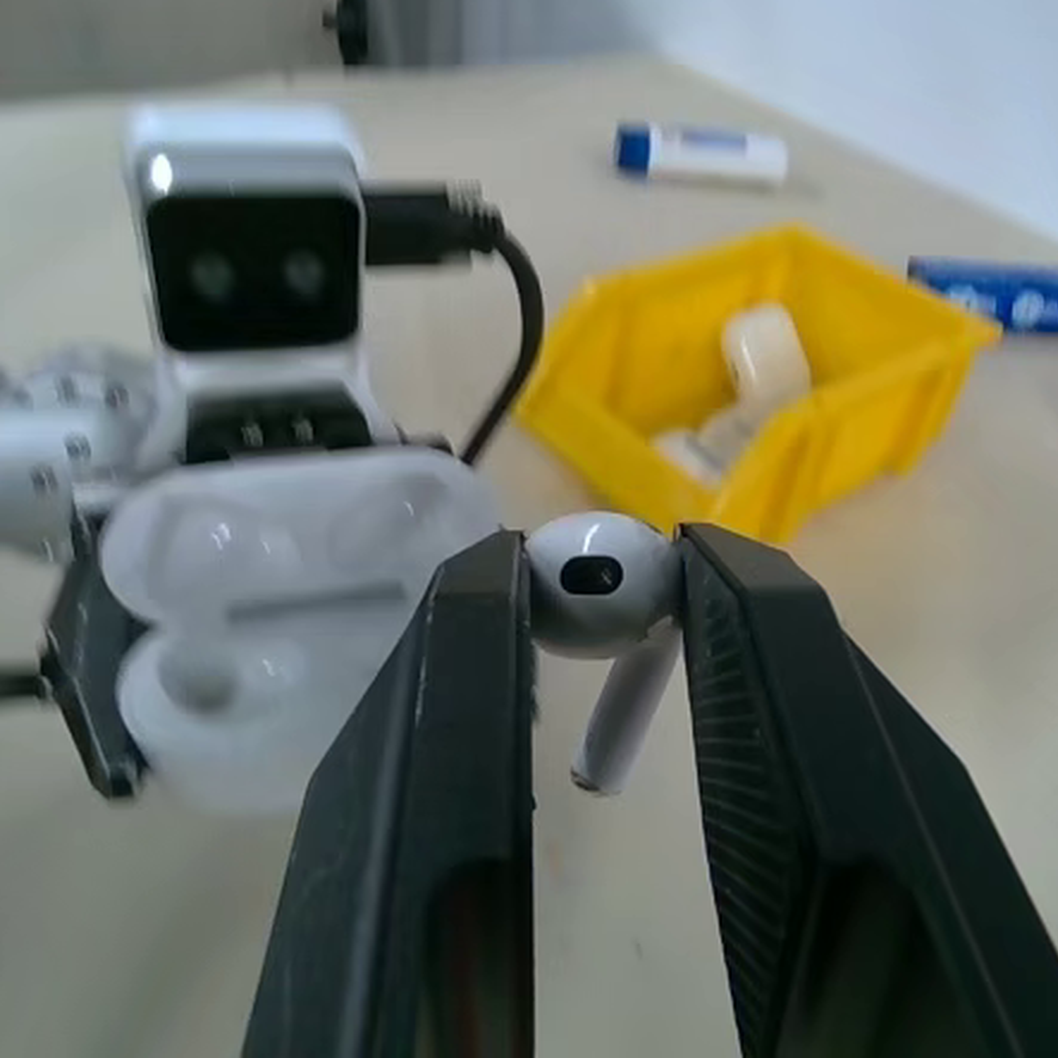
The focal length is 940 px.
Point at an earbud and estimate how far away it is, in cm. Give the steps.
Position in the image: (603, 567)
Endpoints: (601, 512), (601, 657)
Span in pixels = 657 - 512 = 145 px
True span ≈ 1.6 cm
Distance from the camera = focal length · true span / span in pixels = 940 · 1.6 / 145 = 10.4 cm
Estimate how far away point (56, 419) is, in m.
0.227
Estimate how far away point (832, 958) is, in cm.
6.2
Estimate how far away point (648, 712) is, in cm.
11.2
